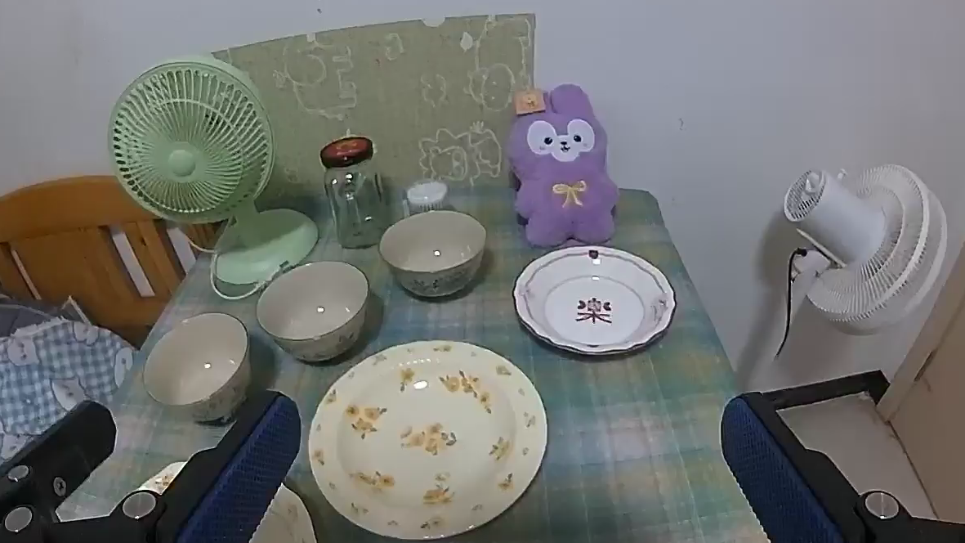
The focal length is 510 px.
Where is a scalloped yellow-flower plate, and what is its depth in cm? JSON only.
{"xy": [426, 442], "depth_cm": 42.3}
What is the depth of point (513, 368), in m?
0.457
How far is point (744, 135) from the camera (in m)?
0.748
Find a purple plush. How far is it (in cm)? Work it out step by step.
Position in the image: (566, 195)
Edge pixels: (515, 174), (605, 160)
Size in pixels = sqrt((605 - 515)^2 + (174 - 160)^2) = 91 px
True size: about 12.2 cm
Distance = focal length * true size / size in pixels = 510 * 12.2 / 91 = 68.4 cm
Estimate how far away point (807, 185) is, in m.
0.659
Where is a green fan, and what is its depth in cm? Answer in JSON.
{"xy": [189, 135], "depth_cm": 45.9}
